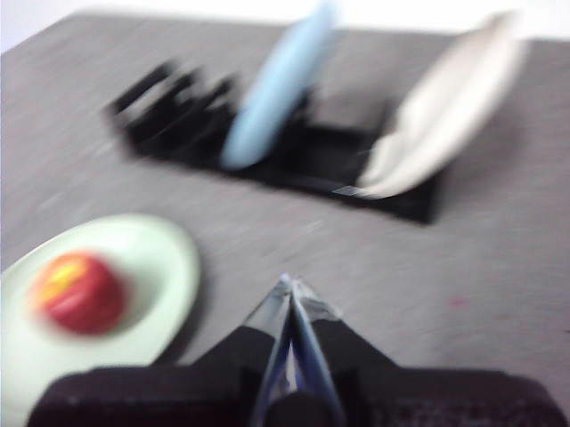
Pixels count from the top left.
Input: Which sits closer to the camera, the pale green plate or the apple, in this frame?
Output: The apple
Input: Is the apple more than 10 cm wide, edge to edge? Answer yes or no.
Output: No
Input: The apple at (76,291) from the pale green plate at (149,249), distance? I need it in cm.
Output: Approx. 10.6 cm
